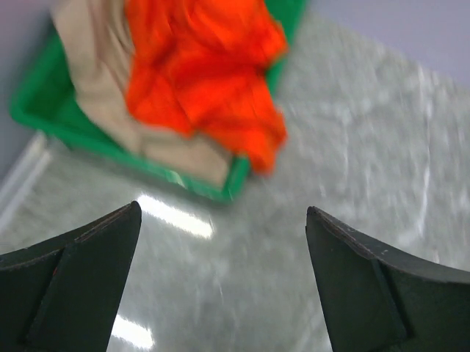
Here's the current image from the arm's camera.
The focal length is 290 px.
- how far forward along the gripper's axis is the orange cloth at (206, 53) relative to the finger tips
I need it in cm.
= 23.6
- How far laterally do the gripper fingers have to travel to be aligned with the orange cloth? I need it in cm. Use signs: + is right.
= -2.8
